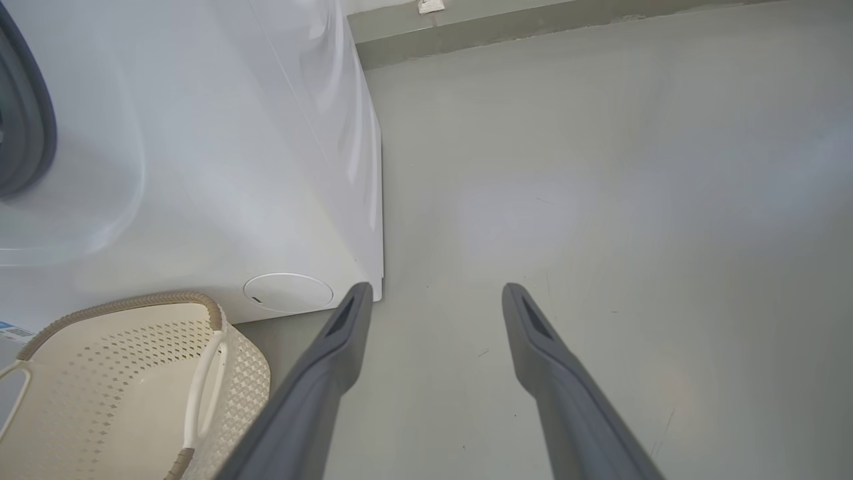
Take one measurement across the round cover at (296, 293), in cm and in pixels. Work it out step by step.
Physical span ≈ 10.5 cm
Opposite edges: (243, 287), (332, 298)
Span in pixels = √((332 − 243)² + (298 − 287)²) = 90 px
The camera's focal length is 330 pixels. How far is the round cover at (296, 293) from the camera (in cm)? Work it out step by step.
Distance = focal length × physical span ÷ span in pixels = 330 × 10.5 ÷ 90 = 38.5 cm
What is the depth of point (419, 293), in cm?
45.8
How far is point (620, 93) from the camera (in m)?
0.657
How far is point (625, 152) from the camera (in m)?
0.550
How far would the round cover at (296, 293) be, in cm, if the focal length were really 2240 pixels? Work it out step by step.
Distance = focal length × physical span ÷ span in pixels = 2240 × 10.5 ÷ 90 = 261.3 cm
